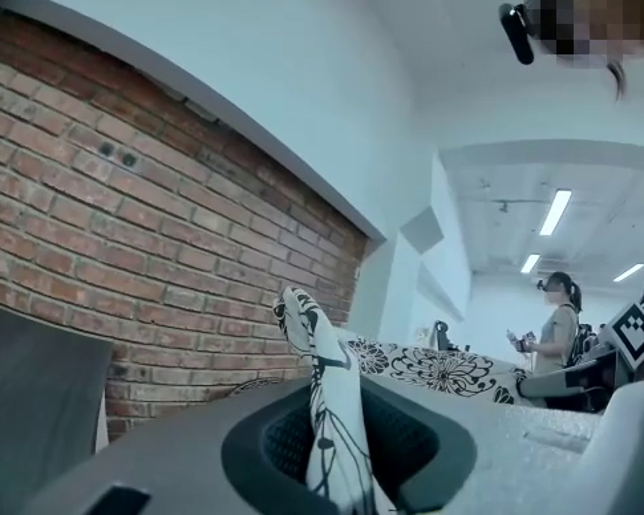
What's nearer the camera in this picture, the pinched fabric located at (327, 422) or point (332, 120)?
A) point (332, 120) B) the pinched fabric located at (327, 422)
B) the pinched fabric located at (327, 422)
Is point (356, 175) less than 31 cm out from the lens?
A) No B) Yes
A) No
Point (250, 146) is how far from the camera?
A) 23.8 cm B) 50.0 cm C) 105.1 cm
B) 50.0 cm
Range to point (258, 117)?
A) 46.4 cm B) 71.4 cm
A) 46.4 cm
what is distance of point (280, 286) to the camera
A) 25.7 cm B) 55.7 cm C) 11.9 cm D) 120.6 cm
B) 55.7 cm
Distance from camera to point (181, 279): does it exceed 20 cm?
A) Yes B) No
A) Yes
